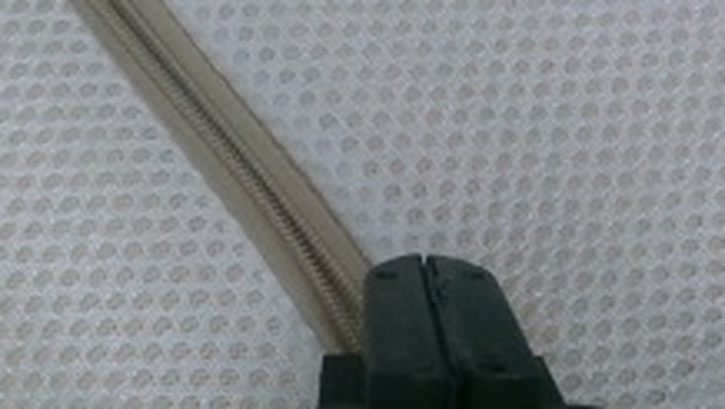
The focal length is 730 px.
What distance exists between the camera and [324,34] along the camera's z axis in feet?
0.436

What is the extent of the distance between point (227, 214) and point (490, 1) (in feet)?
0.203

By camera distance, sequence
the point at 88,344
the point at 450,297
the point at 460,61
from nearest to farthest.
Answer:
the point at 450,297 → the point at 88,344 → the point at 460,61

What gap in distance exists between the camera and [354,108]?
12.7 centimetres

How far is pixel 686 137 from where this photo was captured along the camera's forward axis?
10.8 cm

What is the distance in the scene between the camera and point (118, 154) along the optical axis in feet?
0.411

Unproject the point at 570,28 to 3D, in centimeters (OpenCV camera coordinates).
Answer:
(3.7, -3.1, 13.4)

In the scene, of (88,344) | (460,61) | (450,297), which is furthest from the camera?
(460,61)

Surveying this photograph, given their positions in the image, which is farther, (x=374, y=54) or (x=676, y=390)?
(x=374, y=54)

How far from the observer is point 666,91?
11.2 centimetres

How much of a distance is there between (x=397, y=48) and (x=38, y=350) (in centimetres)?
7.8

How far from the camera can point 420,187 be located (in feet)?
0.348

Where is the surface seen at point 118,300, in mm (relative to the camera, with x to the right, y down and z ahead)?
(-39, 16, 115)

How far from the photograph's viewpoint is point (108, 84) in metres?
0.130

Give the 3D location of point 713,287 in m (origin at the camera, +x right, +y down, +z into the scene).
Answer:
(0.056, 0.013, 0.115)

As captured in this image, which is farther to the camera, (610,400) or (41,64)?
(41,64)

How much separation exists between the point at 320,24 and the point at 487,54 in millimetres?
30

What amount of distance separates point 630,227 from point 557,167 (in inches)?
0.53

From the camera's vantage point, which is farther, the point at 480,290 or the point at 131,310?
the point at 131,310

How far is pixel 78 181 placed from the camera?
12.3 cm

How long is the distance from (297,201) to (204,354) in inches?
1.28

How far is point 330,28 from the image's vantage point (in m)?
0.133

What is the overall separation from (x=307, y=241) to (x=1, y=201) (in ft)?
0.180
